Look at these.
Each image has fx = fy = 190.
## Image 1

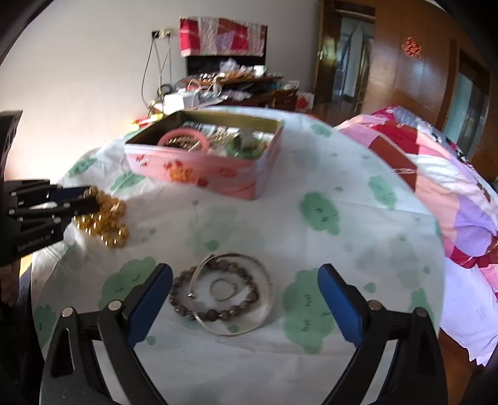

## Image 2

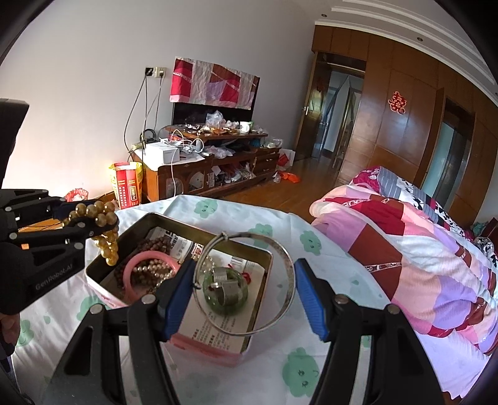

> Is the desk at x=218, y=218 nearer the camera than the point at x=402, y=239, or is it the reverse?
desk at x=218, y=218
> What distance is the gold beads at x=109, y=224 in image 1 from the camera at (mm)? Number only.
163
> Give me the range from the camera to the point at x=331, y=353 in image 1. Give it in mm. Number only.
96
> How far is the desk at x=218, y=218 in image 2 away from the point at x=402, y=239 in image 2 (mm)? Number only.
636
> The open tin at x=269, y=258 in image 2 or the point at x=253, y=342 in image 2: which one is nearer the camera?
point at x=253, y=342 in image 2
